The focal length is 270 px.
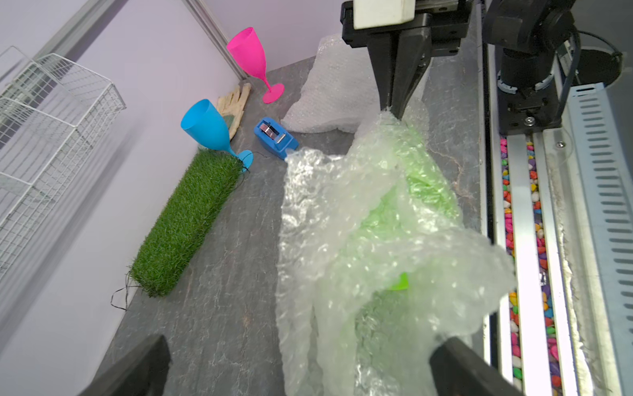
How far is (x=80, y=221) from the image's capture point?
0.56 m

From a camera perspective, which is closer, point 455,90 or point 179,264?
point 455,90

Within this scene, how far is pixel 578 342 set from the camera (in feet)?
0.95

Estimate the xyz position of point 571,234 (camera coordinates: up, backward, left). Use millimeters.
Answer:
(-39, -336, -292)

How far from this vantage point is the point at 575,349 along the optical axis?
0.29 metres

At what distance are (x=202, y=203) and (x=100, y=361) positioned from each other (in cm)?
41.5

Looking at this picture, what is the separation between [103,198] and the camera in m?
0.60

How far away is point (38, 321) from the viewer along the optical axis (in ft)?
1.62

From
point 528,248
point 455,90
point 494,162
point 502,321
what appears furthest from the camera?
point 455,90

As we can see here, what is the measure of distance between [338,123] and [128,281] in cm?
62.5

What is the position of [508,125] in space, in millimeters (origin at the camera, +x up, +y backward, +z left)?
(100, -423, -282)

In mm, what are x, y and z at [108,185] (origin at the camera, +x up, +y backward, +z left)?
(29, -608, 505)

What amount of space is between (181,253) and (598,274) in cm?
65.0

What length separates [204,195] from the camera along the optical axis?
2.028 ft

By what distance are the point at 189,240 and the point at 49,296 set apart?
29.6 cm

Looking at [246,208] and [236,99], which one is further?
[236,99]

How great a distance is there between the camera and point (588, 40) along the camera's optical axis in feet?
1.45

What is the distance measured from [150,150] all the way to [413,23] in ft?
2.34

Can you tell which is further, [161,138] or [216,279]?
[161,138]

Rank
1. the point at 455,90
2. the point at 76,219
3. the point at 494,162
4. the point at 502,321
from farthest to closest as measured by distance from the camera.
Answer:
the point at 76,219, the point at 455,90, the point at 494,162, the point at 502,321

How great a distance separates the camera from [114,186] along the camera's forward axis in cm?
61.8

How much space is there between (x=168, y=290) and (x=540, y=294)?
63.0 centimetres

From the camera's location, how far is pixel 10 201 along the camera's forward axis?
1.471 feet
